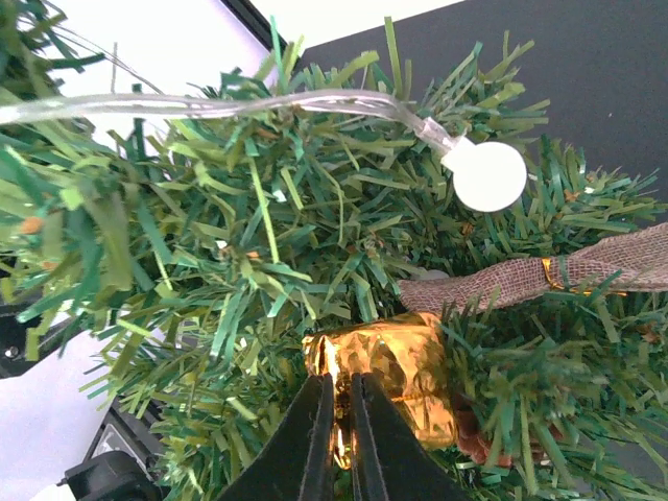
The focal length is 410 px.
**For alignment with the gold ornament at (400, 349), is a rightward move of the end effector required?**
Yes.

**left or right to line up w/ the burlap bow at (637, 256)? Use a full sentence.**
Relative to the gripper, the burlap bow at (637, 256) is on the right.

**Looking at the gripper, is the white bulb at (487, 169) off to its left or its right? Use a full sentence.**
The white bulb at (487, 169) lies to the gripper's right.

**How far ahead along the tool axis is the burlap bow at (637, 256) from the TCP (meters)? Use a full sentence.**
For the fingertips to be even with the burlap bow at (637, 256), the arm must advance 0.049 m.

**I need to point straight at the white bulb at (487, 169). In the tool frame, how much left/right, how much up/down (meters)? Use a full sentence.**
To center the white bulb at (487, 169) on the tool axis, the gripper moves 0.031 m to the right and 0.049 m up.

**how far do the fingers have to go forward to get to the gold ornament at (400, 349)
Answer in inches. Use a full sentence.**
Depth-wise, along the approach, the gold ornament at (400, 349) lies in front of the fingers by 0.5 in.

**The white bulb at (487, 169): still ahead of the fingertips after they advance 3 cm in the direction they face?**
No.

